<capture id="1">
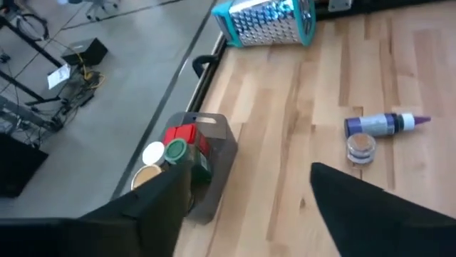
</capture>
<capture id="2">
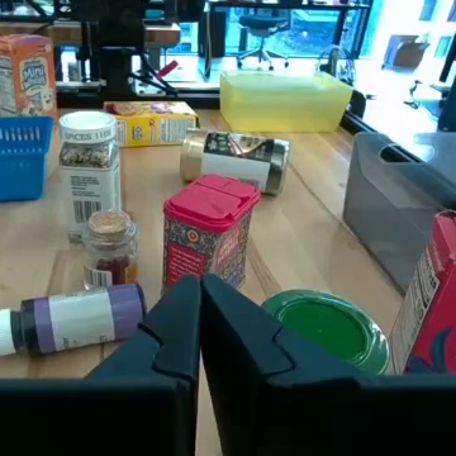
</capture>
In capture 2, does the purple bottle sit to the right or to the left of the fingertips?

left

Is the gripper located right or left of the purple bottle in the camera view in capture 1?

left

